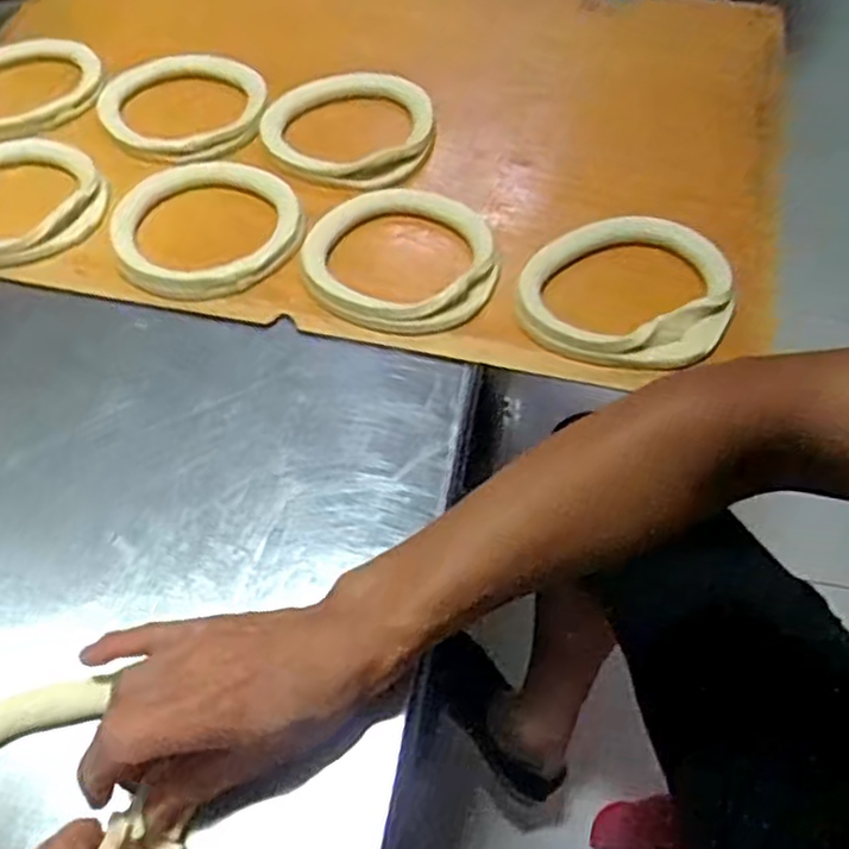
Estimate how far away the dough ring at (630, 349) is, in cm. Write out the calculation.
Edge pixels: (516, 293), (734, 293)
True size: about 16.1 cm
Size in the image = 734 - 516 = 218 px
Focal length: about 820 px
Depth = focal length * true size / size in the image = 820 * 16.1 / 218 = 60.6 cm
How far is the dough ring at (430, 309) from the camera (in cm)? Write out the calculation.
Edge pixels: (300, 260), (497, 260)
True size: about 15.2 cm
Size in the image = 497 - 300 = 197 px
Depth = focal length * true size / size in the image = 820 * 15.2 / 197 = 63.3 cm
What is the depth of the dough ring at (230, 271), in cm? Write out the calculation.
Edge pixels: (108, 230), (303, 230)
True size: about 15.6 cm
Size in the image = 303 - 108 = 195 px
Depth = focal length * true size / size in the image = 820 * 15.6 / 195 = 65.6 cm
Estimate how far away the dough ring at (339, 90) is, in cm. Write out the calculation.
Edge pixels: (259, 130), (435, 130)
True size: about 15.7 cm
Size in the image = 435 - 259 = 176 px
Depth = focal length * true size / size in the image = 820 * 15.7 / 176 = 73.1 cm
